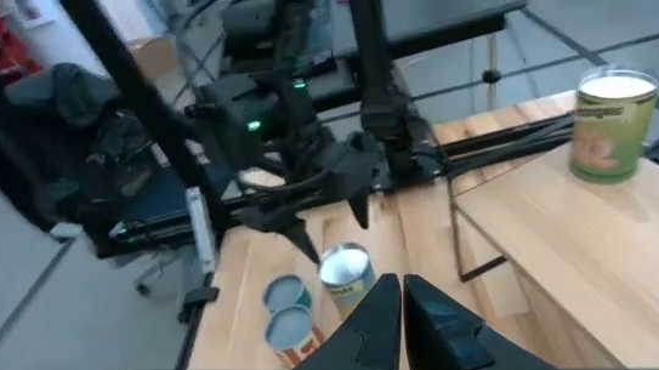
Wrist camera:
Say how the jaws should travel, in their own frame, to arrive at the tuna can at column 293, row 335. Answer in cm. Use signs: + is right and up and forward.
(-10.1, -24.7, 30.7)
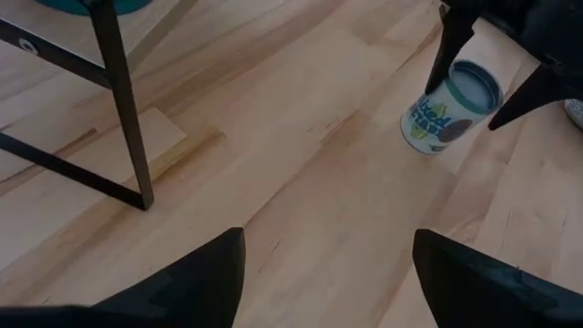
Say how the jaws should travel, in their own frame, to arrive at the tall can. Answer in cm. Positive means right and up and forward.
(13.2, 1.5, 23.7)
